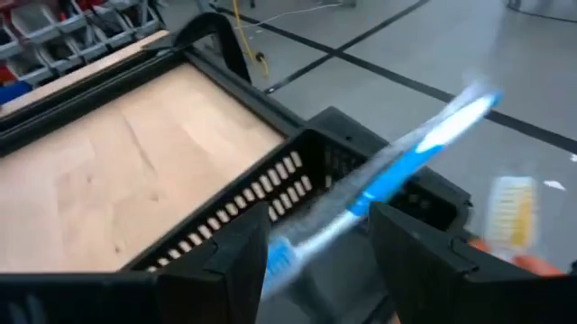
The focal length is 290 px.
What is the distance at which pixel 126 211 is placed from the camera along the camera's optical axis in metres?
0.259

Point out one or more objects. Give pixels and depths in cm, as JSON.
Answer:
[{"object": "light-blue toothbrush", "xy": [396, 171], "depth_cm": 14.7}]

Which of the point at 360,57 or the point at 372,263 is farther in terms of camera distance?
the point at 360,57

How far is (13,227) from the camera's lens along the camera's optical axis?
276 mm

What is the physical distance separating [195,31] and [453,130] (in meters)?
0.395

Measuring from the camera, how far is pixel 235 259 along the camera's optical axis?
64 millimetres

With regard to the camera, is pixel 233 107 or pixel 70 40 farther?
pixel 70 40

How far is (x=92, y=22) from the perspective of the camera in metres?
1.634

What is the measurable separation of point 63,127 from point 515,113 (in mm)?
1619

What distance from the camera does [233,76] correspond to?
0.339 m

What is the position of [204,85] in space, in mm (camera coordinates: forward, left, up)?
(381, 112, 102)

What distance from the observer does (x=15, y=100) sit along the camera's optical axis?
1.578 feet

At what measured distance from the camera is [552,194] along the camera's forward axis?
1.018 meters

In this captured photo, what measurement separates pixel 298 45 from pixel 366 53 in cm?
55.6

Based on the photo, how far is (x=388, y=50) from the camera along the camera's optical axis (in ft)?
6.218

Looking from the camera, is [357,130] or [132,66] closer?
[357,130]

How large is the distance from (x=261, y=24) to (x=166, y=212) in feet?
9.085

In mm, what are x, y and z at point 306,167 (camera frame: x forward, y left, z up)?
(204, -12, -3)
